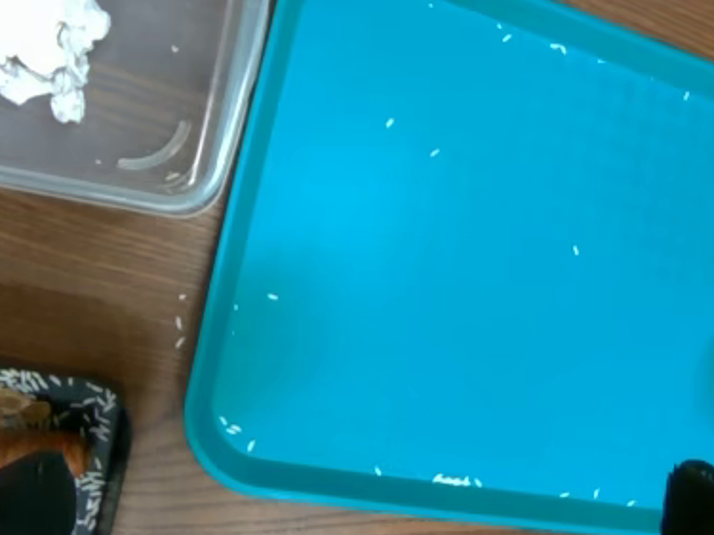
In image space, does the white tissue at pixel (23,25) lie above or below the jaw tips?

The white tissue at pixel (23,25) appears above the jaw tips in the picture.

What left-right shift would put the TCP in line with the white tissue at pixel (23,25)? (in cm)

Probably 14.5 centimeters to the left.

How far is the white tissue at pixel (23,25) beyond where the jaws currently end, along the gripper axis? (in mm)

Something like 203 millimeters.

